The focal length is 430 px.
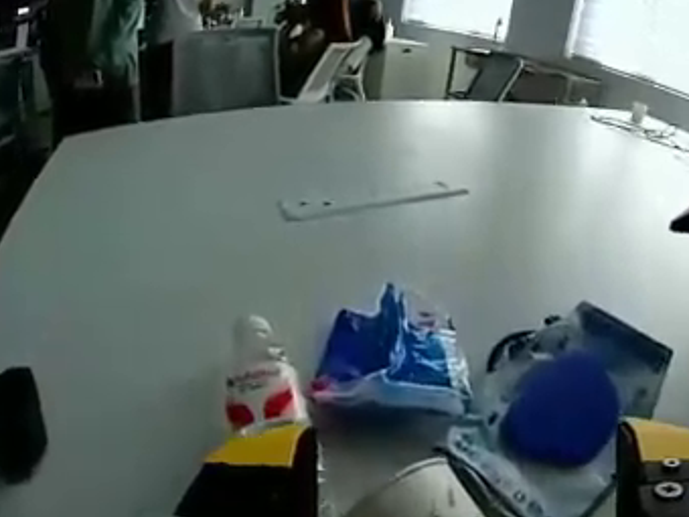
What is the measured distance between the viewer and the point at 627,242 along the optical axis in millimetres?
528

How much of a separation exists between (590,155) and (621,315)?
672 millimetres

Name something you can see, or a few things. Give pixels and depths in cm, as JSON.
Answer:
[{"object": "white tabletop", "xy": [416, 266], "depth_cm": 47.0}, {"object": "blue wrapper", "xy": [394, 355], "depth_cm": 28.4}, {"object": "small bottle", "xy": [262, 376], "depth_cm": 26.3}]

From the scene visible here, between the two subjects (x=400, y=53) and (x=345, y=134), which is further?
(x=400, y=53)

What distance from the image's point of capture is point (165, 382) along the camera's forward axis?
1.053 ft

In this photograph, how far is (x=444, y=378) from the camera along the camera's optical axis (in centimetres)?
28.7

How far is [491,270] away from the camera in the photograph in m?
0.46

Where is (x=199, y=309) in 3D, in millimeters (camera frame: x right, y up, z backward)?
(-144, -48, -400)

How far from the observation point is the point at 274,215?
0.56 meters

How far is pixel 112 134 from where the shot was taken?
0.88 m

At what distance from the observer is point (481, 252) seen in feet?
1.62

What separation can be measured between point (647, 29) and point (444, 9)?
7.126ft

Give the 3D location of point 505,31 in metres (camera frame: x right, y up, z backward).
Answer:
(1.209, 1.861, -2.946)

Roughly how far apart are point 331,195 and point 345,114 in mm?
482

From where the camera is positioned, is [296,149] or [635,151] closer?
[296,149]

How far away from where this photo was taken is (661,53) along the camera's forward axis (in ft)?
6.03

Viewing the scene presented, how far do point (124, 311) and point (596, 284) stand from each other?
0.52 m

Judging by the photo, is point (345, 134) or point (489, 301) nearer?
point (489, 301)
